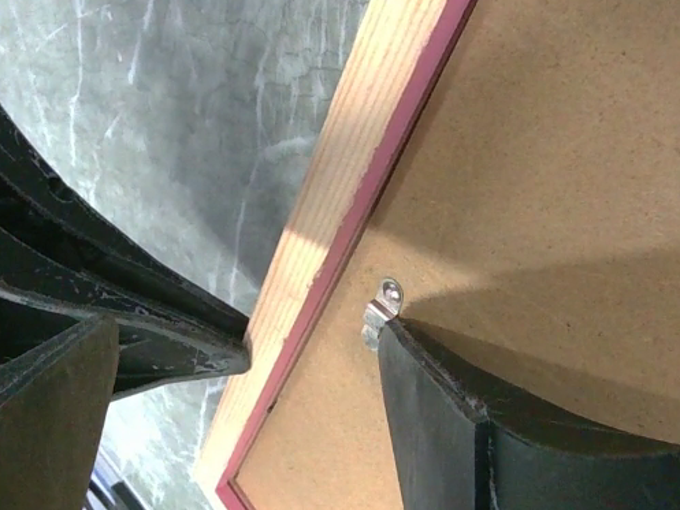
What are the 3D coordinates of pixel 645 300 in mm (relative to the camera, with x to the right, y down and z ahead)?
(51, 8, 106)

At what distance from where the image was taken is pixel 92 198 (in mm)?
311

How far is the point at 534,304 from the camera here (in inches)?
4.77

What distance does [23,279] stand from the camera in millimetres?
150

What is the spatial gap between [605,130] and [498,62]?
0.022 m

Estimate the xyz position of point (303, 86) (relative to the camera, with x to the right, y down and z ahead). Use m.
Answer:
(-0.011, -0.046, 0.162)

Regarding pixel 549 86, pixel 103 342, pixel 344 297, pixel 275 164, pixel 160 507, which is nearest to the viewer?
pixel 549 86

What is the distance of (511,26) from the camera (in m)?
0.103

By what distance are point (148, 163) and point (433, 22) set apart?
0.172 metres

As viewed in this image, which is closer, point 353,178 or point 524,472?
point 524,472

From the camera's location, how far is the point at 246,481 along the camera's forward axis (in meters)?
0.263

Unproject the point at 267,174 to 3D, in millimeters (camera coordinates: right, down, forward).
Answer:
(-24, -26, 189)

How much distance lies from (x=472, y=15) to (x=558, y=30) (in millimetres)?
16

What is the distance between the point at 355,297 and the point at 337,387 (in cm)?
3.8

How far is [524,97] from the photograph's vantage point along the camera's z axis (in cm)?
10.6

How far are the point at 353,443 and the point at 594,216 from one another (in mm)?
113

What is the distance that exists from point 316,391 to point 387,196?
0.271 ft

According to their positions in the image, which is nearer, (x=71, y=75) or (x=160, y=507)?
(x=71, y=75)

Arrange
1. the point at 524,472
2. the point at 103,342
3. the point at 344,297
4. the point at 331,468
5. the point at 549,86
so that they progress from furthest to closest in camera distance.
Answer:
the point at 331,468 > the point at 344,297 > the point at 103,342 > the point at 549,86 > the point at 524,472

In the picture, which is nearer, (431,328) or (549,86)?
(549,86)

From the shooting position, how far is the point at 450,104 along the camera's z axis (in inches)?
4.60

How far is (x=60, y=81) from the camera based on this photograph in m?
0.285

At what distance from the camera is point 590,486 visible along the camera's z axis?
5.5 cm
